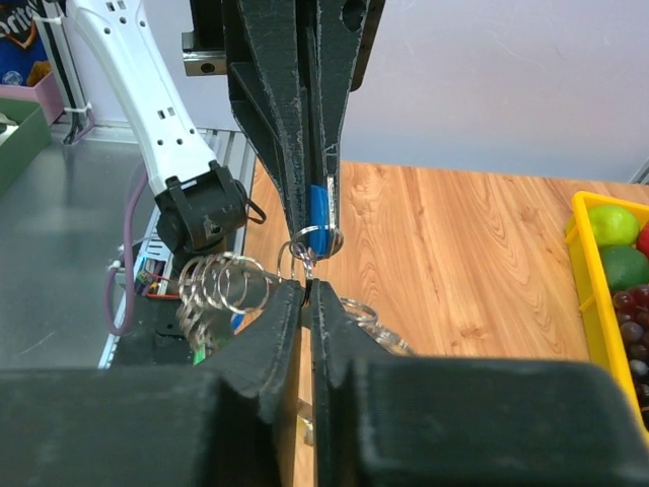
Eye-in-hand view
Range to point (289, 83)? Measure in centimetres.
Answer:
13.9 centimetres
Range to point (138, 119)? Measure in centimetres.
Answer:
40.4 centimetres
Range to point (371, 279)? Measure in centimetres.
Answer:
56.7 centimetres
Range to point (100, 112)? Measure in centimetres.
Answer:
70.7 centimetres
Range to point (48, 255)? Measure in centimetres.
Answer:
52.4 centimetres
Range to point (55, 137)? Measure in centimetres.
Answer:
68.2 centimetres
